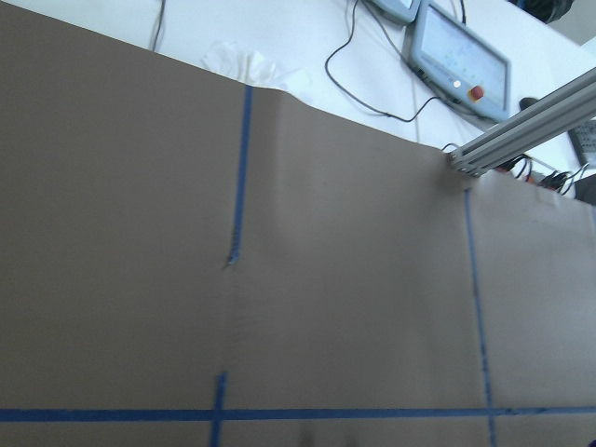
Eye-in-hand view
Compared to point (468, 377), how much farther from the lens is point (543, 312)?
About 12.8 cm.
